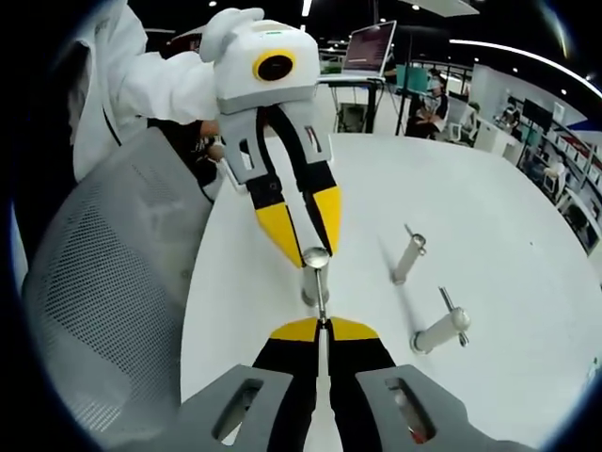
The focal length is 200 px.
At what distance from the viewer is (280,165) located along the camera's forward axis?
38.1cm

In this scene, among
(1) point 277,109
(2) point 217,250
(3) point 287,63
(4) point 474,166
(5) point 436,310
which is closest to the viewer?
(3) point 287,63

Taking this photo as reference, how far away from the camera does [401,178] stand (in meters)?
0.349

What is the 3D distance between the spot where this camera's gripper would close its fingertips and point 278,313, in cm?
6.3

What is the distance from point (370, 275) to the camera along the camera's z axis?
0.204 m

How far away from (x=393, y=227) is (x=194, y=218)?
0.285 meters

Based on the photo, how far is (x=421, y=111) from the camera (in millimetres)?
1852

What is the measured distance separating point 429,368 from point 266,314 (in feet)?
0.536

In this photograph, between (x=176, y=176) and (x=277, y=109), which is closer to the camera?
(x=277, y=109)

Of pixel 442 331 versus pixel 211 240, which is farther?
pixel 211 240

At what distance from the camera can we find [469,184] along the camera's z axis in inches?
14.08

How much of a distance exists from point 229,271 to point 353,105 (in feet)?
8.308

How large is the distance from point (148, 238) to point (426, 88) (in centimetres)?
197.1

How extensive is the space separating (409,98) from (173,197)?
7.138ft

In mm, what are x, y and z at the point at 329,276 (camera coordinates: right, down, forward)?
(17, 48, 204)

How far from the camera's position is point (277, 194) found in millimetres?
130

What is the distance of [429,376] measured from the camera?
12.1 centimetres

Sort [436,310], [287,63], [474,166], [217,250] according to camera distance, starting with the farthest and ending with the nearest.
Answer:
[474,166]
[217,250]
[436,310]
[287,63]

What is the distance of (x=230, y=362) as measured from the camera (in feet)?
0.449

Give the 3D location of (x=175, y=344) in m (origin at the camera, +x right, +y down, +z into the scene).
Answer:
(-0.158, 0.130, 0.160)

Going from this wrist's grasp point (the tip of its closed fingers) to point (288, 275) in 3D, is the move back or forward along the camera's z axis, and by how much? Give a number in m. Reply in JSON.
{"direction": "forward", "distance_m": 0.080}

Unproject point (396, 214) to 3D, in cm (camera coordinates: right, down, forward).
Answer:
(12.1, -2.4, 27.4)

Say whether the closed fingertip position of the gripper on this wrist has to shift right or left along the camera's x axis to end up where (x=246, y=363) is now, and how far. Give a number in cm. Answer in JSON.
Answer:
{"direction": "left", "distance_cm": 6.2}

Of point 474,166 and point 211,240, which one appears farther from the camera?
point 474,166

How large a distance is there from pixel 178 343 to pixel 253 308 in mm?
113

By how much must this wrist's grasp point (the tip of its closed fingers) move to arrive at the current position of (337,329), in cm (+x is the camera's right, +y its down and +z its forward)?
(0.8, -1.0, -3.0)

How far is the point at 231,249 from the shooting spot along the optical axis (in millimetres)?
231
